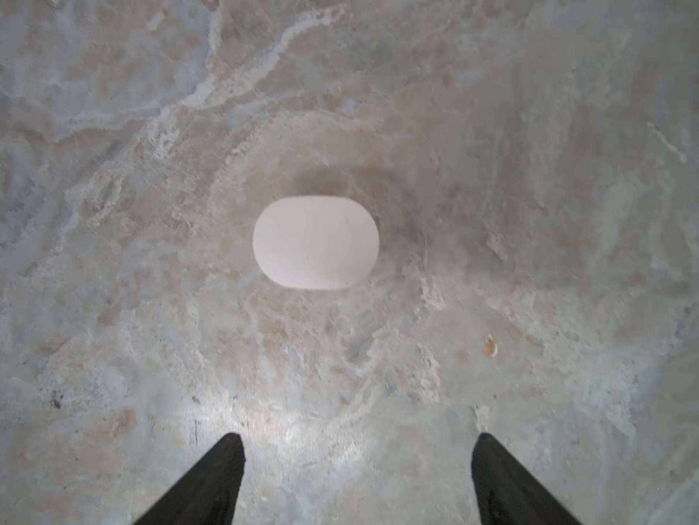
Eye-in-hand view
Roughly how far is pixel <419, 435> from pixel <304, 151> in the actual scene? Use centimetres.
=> 16.3 centimeters
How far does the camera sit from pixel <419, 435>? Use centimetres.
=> Roughly 16.5 centimeters from the viewpoint.
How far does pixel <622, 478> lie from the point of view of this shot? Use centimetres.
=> Depth: 15.9 centimeters.
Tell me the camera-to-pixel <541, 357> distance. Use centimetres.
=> Roughly 15.8 centimeters.
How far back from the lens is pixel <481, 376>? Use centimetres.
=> Roughly 16.1 centimeters.
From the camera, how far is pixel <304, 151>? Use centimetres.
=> I'd say 16.0 centimeters.
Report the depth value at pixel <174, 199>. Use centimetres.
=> Estimated at 16.6 centimeters.
